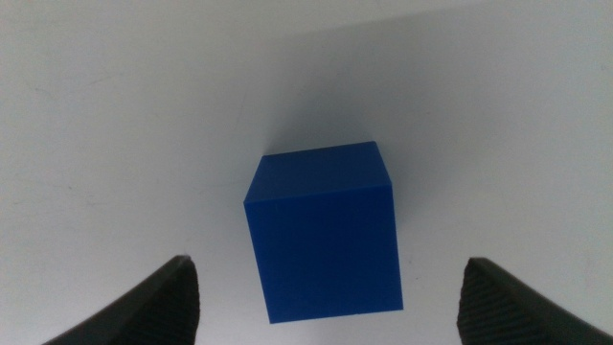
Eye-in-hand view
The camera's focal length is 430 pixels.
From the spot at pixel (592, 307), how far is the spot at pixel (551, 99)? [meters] approximately 0.106 m
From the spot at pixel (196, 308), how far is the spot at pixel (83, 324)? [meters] approximately 0.040 m
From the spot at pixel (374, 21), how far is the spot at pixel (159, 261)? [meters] approximately 0.143 m
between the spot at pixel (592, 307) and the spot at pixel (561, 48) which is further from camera the spot at pixel (592, 307)
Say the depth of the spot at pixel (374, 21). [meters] approximately 0.167 m
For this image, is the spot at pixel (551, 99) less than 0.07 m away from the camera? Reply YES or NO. NO
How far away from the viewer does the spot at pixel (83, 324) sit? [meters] approximately 0.083 m
